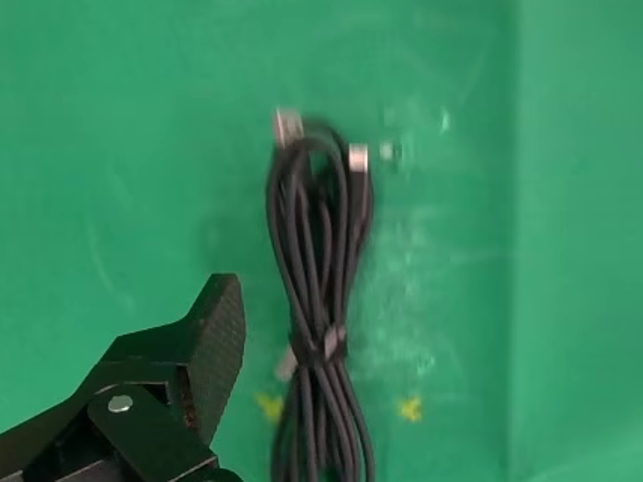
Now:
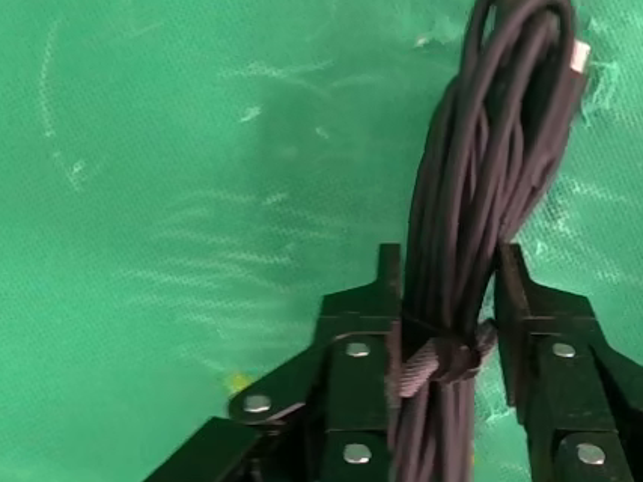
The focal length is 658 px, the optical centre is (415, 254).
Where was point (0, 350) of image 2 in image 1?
hidden
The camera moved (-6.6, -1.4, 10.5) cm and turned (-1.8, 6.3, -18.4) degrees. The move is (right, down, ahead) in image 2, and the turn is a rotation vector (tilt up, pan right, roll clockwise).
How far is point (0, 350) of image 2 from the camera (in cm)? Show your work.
In image 1: hidden, so can't triangulate
Depth ≈ 18.1 cm
